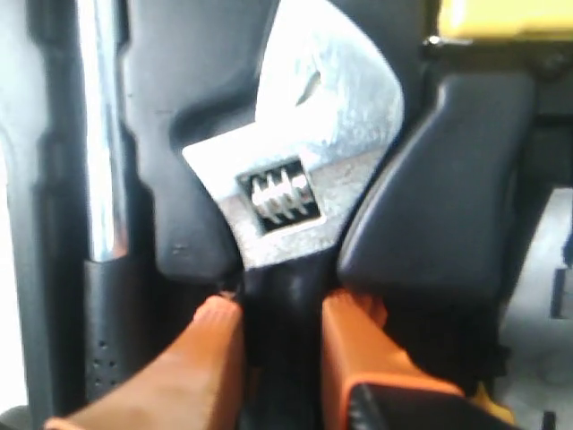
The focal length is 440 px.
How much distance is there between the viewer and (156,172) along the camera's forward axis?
100 millimetres

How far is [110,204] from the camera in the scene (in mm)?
112

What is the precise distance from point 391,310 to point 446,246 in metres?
0.029

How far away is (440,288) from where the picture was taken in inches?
3.72

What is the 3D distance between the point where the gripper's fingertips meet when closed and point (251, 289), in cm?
2.2

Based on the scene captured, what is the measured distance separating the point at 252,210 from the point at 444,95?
45mm

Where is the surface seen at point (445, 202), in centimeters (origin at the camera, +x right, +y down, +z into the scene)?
(3.3, 0.1, 9.0)

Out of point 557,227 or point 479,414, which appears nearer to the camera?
point 479,414

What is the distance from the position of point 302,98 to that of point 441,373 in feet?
0.256

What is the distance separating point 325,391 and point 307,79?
7.0cm

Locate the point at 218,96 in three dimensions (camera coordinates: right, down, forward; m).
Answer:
(-0.014, -0.021, 0.093)

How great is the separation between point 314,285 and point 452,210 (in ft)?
0.110

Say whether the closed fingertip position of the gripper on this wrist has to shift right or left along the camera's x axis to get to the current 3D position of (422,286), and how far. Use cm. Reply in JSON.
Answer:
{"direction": "right", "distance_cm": 3.0}

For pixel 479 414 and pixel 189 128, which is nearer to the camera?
pixel 479 414

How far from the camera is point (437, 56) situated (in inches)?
3.45

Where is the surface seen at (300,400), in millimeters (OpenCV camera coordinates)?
(4, 48, 105)

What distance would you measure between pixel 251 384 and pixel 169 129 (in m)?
0.063

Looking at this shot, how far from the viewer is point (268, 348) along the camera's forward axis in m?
0.103

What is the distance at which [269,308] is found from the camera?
101mm

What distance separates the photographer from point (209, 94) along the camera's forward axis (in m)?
0.093

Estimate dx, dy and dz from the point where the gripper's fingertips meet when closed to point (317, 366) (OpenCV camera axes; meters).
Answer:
(0.008, 0.007, -0.018)

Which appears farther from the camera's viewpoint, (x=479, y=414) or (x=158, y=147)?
(x=158, y=147)

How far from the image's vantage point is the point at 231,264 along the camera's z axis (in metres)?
0.103

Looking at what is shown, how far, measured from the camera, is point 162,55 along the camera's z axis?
0.308ft
